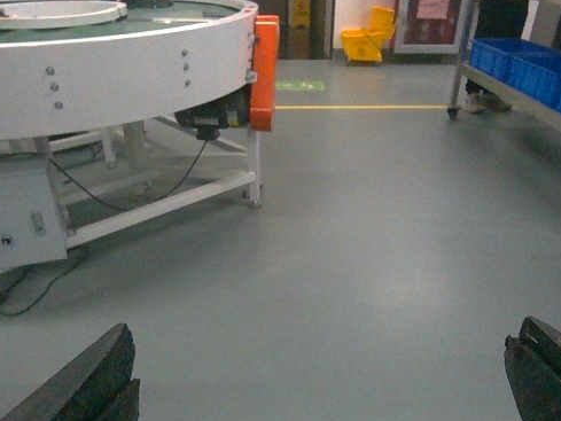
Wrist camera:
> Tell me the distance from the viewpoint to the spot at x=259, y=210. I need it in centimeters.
approximately 210.9 centimeters
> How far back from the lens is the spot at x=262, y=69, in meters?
approximately 1.755 meters
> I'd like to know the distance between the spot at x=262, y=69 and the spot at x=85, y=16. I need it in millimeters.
approximately 655 millimeters
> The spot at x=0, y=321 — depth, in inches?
approximately 58.5 inches
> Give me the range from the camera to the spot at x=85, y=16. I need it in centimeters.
approximately 168.1 centimeters
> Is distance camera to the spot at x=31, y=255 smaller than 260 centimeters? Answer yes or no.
yes
